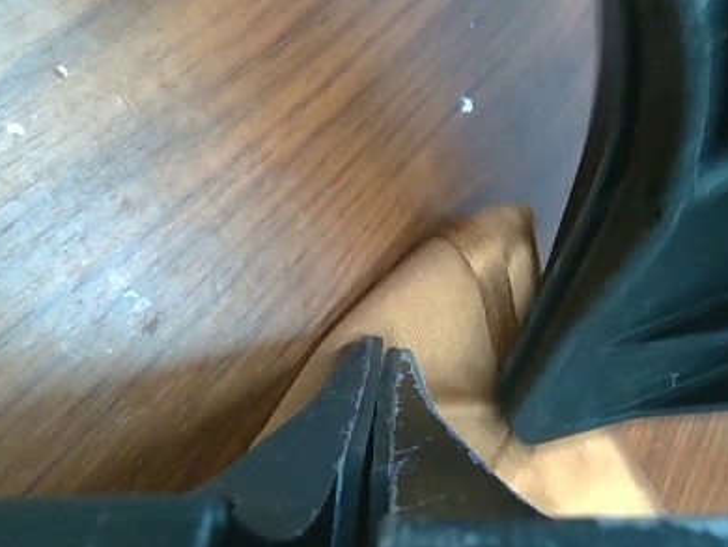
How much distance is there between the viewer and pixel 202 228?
134 mm

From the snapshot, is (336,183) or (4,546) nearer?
(4,546)

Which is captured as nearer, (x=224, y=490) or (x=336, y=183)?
(x=224, y=490)

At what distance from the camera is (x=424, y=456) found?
0.294 feet

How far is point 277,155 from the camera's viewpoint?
0.472 ft

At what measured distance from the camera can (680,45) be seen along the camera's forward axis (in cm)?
9.7

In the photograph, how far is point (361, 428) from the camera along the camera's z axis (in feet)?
0.329

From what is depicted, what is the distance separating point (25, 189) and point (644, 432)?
209 mm

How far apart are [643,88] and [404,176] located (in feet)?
0.205

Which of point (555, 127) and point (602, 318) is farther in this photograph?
point (555, 127)

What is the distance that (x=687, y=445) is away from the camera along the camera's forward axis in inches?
10.57

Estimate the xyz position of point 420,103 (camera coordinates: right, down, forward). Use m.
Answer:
(0.014, -0.040, 0.170)

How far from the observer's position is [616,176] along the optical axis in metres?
0.136

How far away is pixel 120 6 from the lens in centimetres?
12.3

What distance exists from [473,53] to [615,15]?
0.202 ft

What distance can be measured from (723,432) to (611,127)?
0.206 meters

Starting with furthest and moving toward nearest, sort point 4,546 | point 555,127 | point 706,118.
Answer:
1. point 555,127
2. point 706,118
3. point 4,546

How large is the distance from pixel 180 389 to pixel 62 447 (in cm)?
2.1

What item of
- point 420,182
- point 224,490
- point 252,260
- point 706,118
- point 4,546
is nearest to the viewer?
point 4,546

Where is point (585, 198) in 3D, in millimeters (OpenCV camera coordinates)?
(47, -16, 150)

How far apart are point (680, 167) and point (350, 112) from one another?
7.2 cm

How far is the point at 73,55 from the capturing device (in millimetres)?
118

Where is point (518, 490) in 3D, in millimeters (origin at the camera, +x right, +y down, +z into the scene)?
(40, 56, 187)
